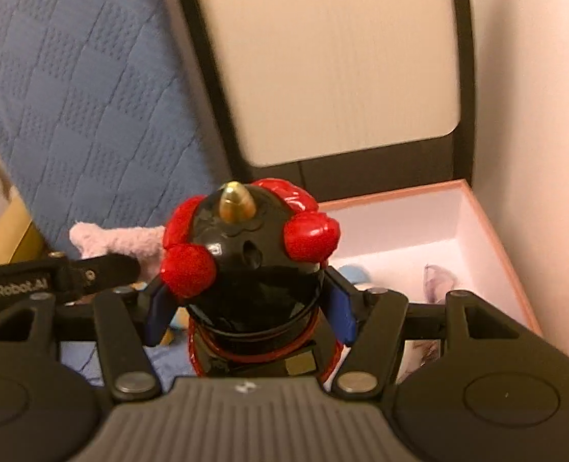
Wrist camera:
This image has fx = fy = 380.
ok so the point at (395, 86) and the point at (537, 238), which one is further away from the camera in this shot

the point at (537, 238)

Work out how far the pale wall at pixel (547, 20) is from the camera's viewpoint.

about 352 millimeters

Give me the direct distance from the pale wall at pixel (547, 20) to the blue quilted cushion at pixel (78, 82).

about 632 millimeters

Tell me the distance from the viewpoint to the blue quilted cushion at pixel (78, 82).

about 402 millimeters

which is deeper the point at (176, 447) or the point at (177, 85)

the point at (177, 85)

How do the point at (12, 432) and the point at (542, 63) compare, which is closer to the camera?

the point at (12, 432)

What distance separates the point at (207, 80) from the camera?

about 415 millimeters

